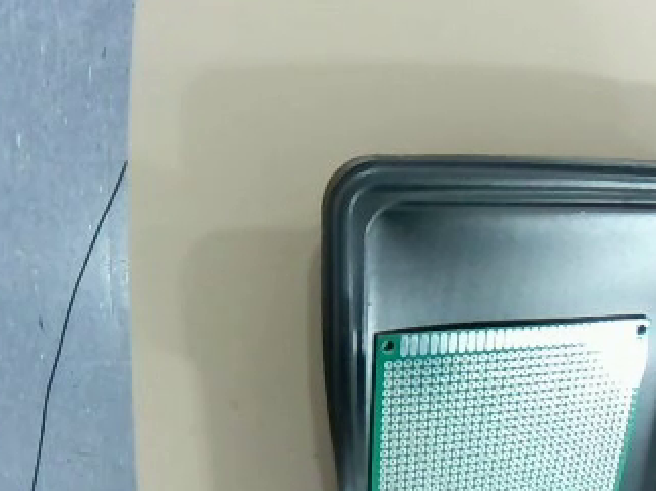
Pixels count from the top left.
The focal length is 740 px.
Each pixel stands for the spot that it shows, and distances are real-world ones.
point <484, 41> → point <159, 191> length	8.1 centimetres.
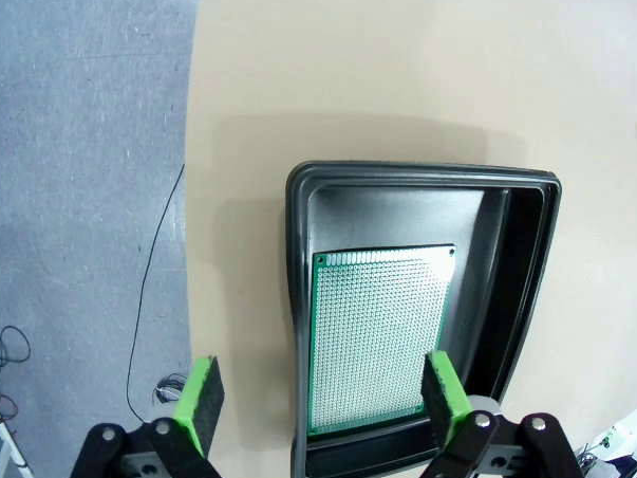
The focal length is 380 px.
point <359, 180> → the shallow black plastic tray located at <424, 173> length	2.6 centimetres.
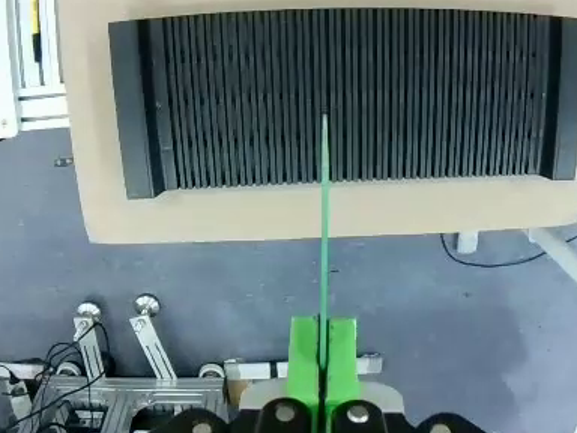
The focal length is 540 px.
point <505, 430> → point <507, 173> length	171.5 centimetres.
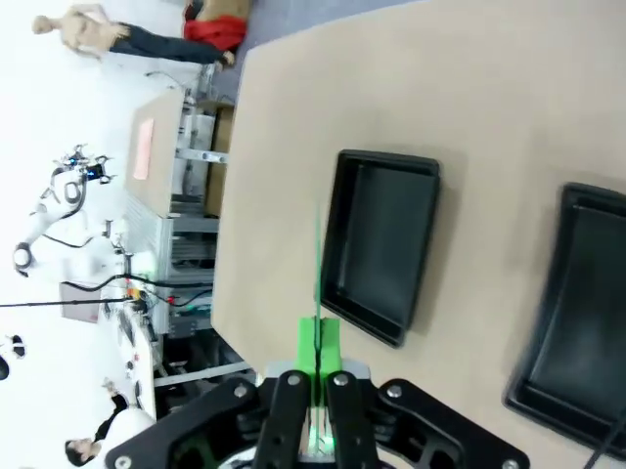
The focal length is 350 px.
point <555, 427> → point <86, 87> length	326.4 centimetres.
